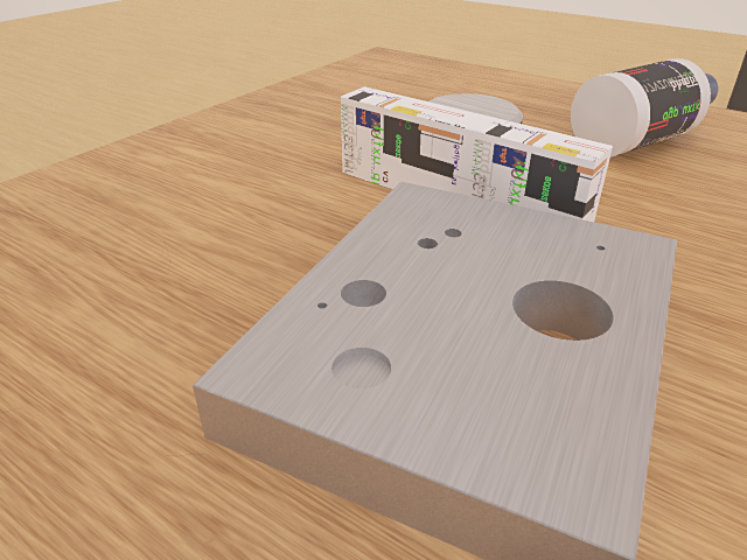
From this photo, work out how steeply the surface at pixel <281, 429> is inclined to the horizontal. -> 90 degrees
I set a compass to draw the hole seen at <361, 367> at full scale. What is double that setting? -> 1.0 inches
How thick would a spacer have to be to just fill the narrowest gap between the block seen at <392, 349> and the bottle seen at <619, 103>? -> 6.4 inches
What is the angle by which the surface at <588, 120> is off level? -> 90 degrees
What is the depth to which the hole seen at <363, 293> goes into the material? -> 0.4 inches
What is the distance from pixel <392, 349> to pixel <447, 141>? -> 7.7 inches
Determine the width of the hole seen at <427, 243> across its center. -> 0.4 inches
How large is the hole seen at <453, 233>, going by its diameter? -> 0.4 inches
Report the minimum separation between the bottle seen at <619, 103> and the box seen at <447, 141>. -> 4.6 inches
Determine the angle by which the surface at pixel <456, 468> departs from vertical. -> 90 degrees
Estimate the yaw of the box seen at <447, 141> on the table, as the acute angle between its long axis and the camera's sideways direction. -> 37 degrees
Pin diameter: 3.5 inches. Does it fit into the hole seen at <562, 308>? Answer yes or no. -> No
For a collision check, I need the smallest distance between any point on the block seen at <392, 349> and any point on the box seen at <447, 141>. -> 0.6 inches
